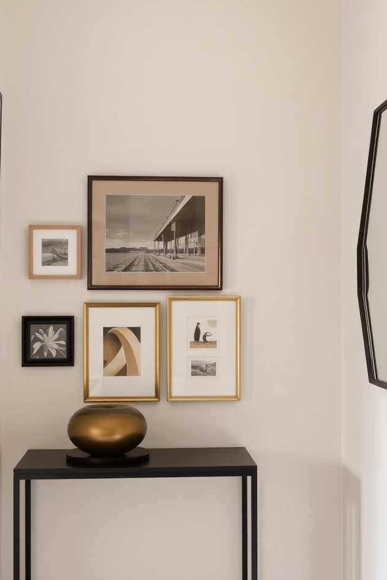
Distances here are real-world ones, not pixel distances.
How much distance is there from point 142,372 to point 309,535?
94 centimetres

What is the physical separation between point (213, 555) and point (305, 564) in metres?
0.37

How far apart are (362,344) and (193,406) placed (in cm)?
73

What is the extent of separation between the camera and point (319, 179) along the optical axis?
2.97 m

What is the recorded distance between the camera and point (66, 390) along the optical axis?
9.57 feet

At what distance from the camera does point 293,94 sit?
2.98 m

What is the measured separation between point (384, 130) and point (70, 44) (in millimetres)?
1340

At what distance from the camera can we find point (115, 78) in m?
2.97

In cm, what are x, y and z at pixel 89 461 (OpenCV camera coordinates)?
(-36, 60, 257)

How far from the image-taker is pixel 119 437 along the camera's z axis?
2562mm

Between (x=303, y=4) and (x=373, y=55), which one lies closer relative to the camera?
(x=373, y=55)

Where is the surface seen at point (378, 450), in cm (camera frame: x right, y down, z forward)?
(62, 54, 244)

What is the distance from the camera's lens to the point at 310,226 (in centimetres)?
296

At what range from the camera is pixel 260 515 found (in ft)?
9.63

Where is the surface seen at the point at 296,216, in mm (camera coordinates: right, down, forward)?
(412, -294, 2963)

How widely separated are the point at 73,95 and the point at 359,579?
2130 millimetres

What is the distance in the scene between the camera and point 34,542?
9.50 ft

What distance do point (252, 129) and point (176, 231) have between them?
51cm

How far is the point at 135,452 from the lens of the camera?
2.68 meters
